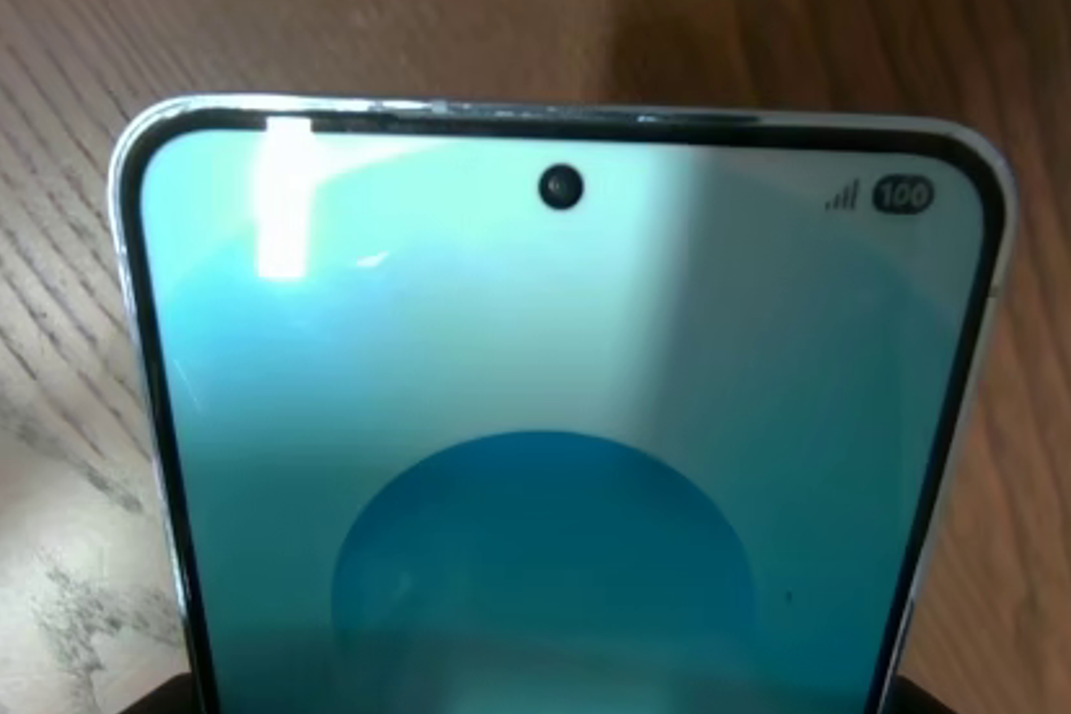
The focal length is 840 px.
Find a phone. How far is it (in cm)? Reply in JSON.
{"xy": [560, 345], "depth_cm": 7.0}
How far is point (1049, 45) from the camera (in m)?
0.21
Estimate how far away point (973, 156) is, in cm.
6.3
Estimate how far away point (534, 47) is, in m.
0.19
